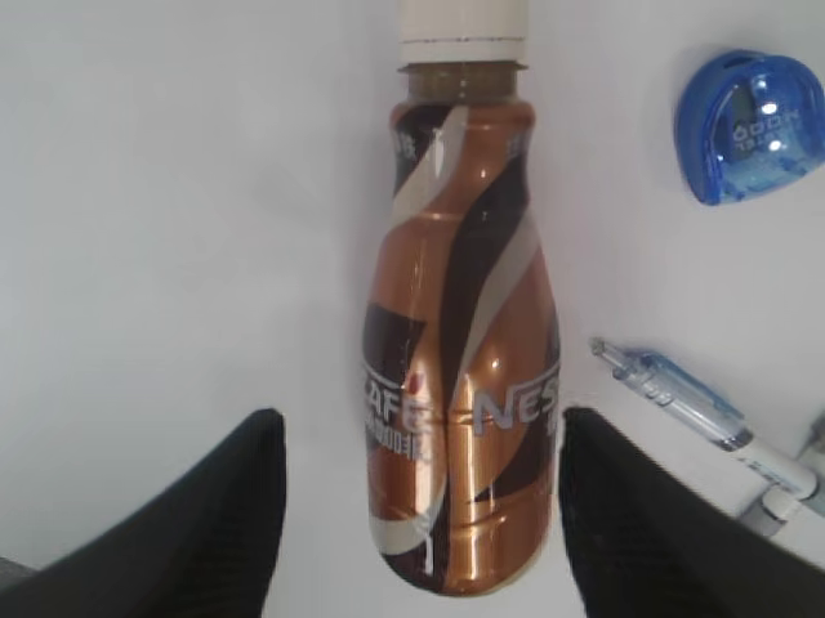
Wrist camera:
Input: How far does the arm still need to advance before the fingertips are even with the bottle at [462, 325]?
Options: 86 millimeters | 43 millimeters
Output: 43 millimeters
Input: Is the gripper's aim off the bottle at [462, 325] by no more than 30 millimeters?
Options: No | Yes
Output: Yes
